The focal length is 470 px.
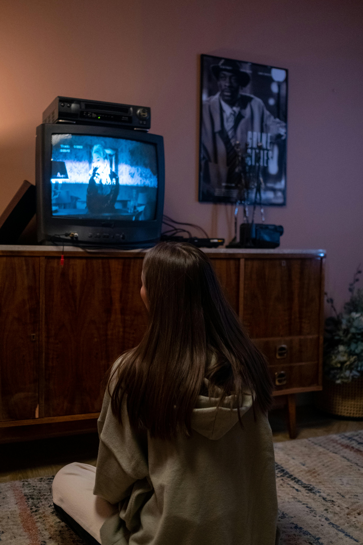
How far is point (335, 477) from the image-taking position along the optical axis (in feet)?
6.47

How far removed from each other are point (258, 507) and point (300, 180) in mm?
2161

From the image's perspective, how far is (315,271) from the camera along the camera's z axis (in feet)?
7.77

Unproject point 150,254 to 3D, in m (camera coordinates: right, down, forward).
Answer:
(-0.07, -0.04, 1.10)

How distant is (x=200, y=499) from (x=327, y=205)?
235 centimetres

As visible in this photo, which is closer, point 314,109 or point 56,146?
point 56,146

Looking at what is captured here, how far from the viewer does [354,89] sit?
9.91 feet

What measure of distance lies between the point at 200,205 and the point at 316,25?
1352mm

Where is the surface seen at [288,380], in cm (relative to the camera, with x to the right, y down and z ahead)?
(53, 53, 232)

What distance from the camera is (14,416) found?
182 cm

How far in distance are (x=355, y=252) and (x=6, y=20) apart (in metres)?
2.37

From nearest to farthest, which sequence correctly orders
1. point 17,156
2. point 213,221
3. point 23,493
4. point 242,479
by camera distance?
point 242,479
point 23,493
point 17,156
point 213,221

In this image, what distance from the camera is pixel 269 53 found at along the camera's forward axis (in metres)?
2.76

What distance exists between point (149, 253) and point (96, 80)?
159 centimetres

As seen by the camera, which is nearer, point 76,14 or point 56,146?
point 56,146

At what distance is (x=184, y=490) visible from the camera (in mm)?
991

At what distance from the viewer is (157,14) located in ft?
8.12

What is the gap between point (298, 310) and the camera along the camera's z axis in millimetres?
2334

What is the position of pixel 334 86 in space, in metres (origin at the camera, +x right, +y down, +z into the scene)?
(0.96, -1.16, 2.95)

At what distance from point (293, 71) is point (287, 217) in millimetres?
874

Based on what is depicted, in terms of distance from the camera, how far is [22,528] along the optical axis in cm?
154

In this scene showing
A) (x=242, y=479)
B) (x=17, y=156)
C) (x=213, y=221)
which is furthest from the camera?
(x=213, y=221)
